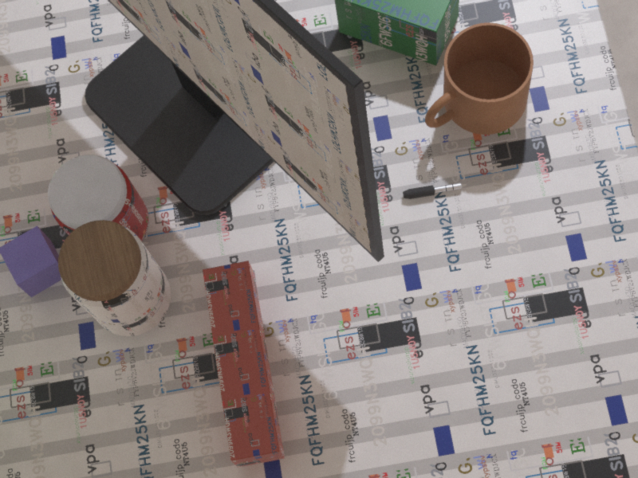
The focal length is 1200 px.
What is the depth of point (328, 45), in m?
1.36
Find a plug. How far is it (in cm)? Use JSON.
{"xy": [429, 190], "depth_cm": 127.6}
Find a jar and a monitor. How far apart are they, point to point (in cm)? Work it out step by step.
Jar: at (96, 195), depth: about 120.6 cm
Monitor: at (255, 92), depth: about 102.5 cm
Gap across the image: about 18.8 cm
Depth gap = 120.6 - 102.5 = 18.1 cm
Total distance = sqrt(gap across the image^2 + depth gap^2) = sqrt(18.8^2 + 18.1^2) = 26.1 cm
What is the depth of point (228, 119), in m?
1.32
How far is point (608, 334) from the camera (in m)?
1.22
